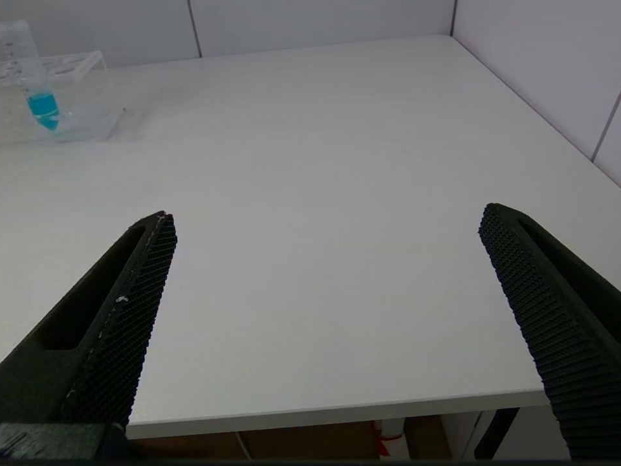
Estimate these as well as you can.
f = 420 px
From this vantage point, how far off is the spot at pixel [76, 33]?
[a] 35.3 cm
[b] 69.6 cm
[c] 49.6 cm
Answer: b
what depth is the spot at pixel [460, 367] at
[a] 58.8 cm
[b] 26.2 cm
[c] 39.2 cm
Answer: b
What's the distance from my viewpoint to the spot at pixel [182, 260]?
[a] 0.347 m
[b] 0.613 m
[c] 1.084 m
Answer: a
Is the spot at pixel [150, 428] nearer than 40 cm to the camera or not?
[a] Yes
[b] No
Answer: a
